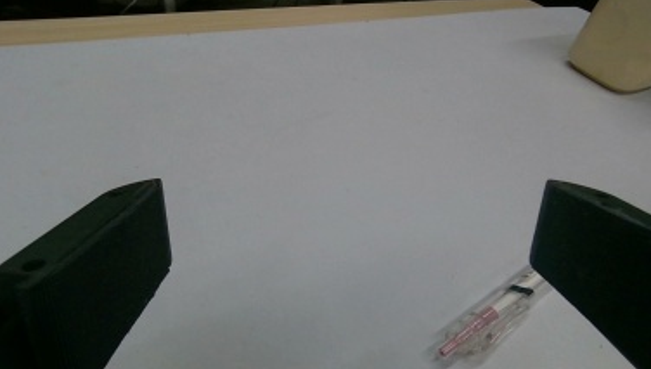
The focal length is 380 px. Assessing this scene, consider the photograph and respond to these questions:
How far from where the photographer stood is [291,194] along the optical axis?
228 mm

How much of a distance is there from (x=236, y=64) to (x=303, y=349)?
248 mm

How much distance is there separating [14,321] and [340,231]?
16.9 centimetres

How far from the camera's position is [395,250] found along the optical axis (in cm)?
21.0

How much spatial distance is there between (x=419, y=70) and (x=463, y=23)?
159 millimetres

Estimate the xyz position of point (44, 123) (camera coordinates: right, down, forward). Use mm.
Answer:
(-183, -39, 243)

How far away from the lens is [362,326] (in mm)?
176

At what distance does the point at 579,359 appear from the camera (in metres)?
0.179

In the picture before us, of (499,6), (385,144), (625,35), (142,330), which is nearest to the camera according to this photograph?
(142,330)

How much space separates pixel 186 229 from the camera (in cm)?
20.0

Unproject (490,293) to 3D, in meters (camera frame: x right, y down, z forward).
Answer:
(0.088, 0.058, 0.199)

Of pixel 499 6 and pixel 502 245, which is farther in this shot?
pixel 499 6

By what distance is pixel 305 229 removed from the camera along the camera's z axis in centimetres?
21.1

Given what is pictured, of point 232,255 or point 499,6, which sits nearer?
point 232,255

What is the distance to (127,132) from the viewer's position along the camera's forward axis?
0.248 m

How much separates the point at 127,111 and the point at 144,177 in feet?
0.230

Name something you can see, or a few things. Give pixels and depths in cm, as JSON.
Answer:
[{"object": "pen", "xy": [485, 321], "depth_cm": 18.1}]

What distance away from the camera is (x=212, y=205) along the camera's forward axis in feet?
0.703
